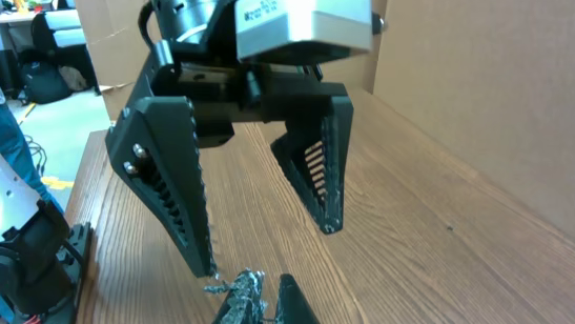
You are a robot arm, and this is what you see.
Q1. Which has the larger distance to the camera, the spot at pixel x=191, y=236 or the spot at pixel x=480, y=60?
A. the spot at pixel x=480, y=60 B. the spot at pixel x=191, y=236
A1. A

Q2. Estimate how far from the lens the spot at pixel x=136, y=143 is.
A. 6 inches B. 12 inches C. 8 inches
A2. A

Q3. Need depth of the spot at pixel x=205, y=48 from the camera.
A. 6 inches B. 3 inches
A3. A

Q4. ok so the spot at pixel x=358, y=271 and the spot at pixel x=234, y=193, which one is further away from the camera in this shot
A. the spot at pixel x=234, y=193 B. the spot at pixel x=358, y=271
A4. A

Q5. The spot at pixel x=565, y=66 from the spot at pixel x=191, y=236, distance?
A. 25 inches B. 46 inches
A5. A

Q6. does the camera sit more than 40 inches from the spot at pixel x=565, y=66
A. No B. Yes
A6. A

